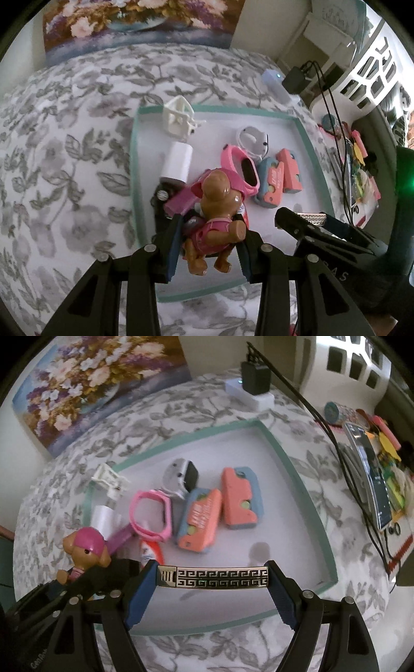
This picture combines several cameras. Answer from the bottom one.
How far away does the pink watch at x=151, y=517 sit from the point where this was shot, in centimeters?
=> 20.0 cm, roughly.
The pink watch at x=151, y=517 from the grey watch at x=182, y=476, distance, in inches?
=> The distance is about 2.8 in.
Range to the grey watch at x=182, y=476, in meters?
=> Maybe 0.170 m.
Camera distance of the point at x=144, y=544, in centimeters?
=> About 16.5 cm.
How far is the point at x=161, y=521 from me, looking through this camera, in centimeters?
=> Estimated at 19.5 cm.
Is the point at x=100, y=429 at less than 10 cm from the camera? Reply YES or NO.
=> NO
